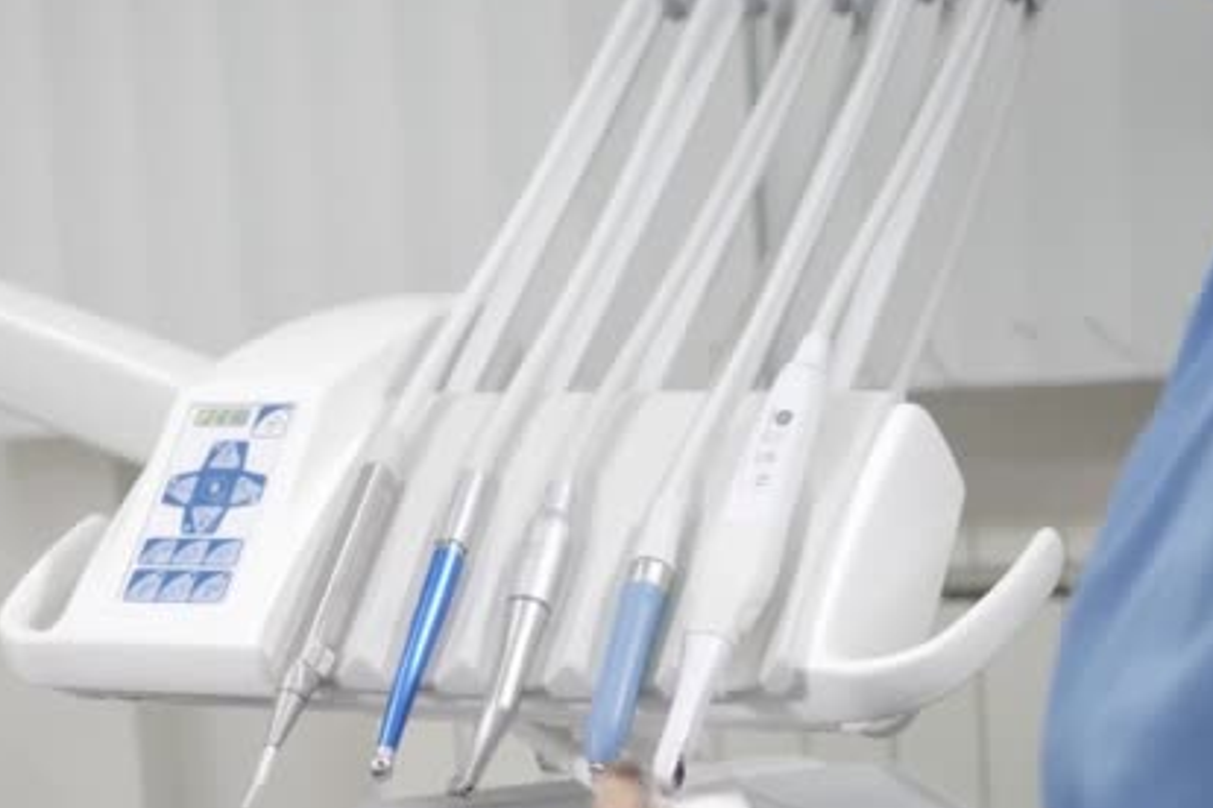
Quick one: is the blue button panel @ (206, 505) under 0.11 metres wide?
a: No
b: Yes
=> b
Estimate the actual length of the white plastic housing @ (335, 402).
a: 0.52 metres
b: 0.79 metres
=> a
